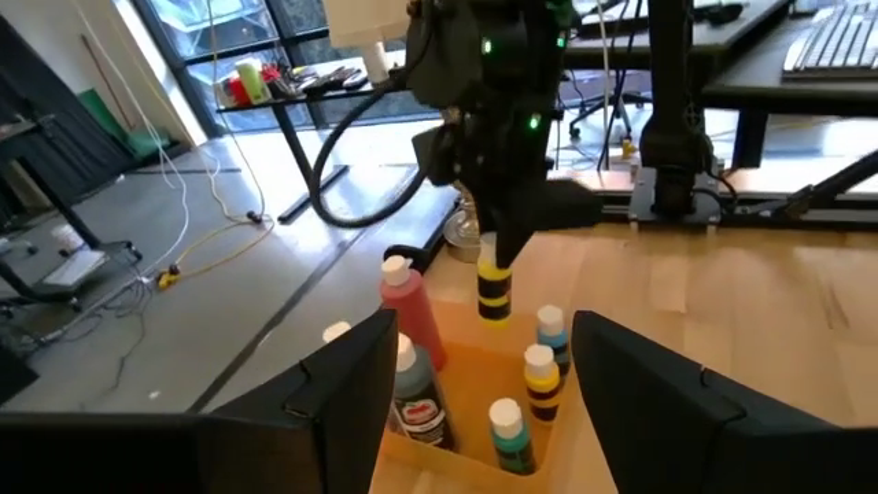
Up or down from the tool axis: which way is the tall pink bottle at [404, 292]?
down
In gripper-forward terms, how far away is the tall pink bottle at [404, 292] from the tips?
345mm
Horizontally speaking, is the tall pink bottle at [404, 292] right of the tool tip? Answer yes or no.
no
